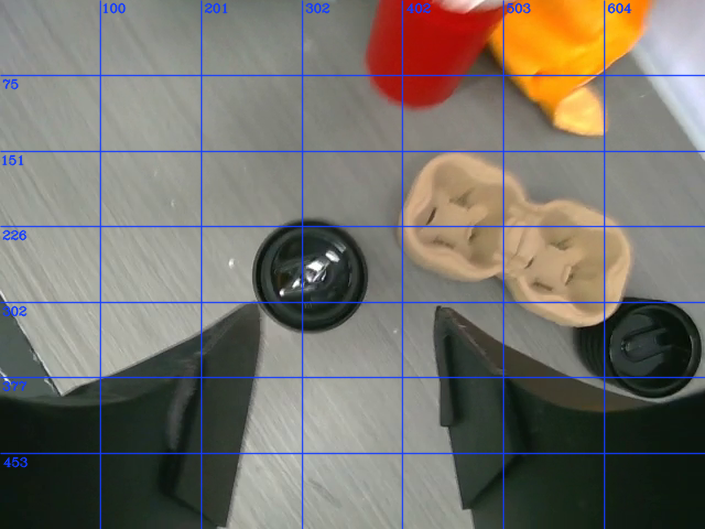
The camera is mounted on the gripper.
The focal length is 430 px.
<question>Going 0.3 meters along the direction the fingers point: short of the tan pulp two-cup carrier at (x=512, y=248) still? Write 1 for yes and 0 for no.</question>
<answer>0</answer>
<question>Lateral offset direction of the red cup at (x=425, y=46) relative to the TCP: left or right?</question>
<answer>Right.</answer>
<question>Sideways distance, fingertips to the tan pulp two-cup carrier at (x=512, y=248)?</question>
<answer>0.142 meters to the right.</answer>
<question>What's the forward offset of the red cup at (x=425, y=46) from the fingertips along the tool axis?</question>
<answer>0.284 meters.</answer>
